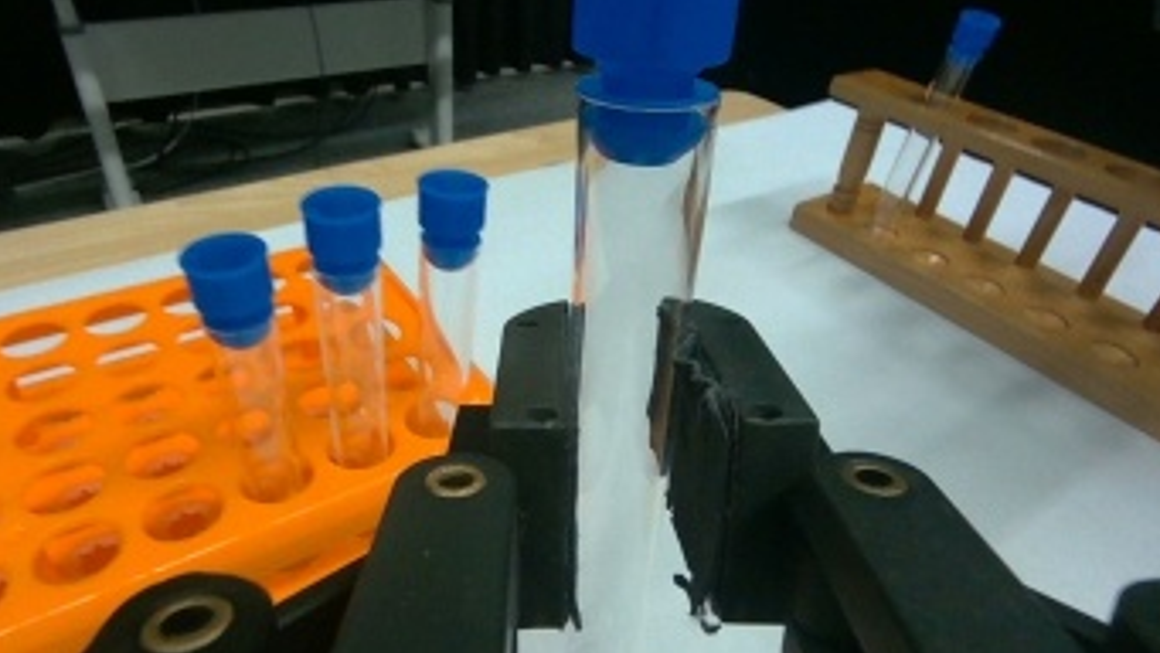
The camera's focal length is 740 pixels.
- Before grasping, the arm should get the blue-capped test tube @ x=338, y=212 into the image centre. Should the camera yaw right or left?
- left
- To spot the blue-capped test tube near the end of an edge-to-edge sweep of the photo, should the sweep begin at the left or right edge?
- right
